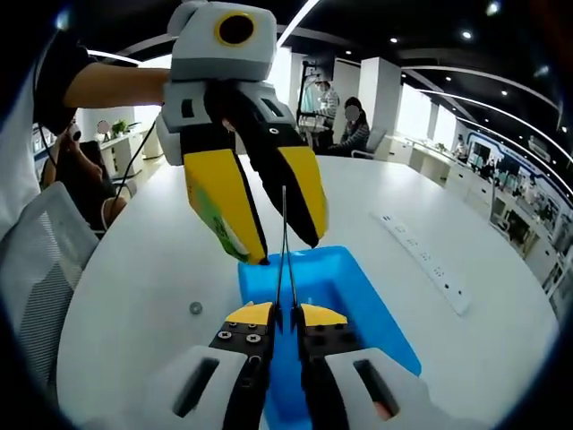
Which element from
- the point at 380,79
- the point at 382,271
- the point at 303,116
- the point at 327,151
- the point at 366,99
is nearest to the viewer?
the point at 382,271

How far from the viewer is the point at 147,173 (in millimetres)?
2478

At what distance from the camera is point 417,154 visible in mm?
2301

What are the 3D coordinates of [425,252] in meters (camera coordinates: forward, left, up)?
(0.283, -0.261, -0.062)

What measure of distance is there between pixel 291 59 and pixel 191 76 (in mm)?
4605

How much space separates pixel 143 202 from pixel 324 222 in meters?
0.451

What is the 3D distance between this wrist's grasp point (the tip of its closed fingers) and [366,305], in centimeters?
8.8

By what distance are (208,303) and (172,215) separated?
0.217 meters

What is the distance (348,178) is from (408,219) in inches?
9.40

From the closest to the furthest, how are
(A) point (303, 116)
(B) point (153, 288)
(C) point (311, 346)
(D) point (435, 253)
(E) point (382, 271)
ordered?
(C) point (311, 346)
(B) point (153, 288)
(E) point (382, 271)
(D) point (435, 253)
(A) point (303, 116)

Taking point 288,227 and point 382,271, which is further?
point 288,227

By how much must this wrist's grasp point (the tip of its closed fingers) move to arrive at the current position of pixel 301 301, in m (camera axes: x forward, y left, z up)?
(0.075, -0.012, -0.032)

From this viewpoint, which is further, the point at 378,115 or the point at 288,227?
the point at 378,115

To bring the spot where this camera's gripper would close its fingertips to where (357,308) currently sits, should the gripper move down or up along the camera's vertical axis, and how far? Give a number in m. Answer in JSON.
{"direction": "down", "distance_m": 0.033}

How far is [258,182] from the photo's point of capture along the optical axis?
471 mm

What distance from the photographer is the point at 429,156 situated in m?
2.253

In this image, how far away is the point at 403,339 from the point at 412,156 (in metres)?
3.057

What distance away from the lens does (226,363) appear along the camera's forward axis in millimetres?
49

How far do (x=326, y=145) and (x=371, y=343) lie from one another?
2398mm

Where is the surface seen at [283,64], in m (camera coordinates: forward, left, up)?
(3.139, 0.083, 3.419)

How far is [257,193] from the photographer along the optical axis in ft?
1.364

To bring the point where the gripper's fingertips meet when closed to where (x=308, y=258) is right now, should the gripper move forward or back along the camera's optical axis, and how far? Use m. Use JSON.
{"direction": "forward", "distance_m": 0.077}

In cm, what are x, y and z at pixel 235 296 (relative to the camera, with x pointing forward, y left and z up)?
(20.1, 6.0, -8.9)

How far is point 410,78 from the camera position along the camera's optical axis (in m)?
3.063

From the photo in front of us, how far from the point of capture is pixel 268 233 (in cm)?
30.4

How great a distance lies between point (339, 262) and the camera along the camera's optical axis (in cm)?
21.1

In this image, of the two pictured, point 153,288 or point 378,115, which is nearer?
point 153,288
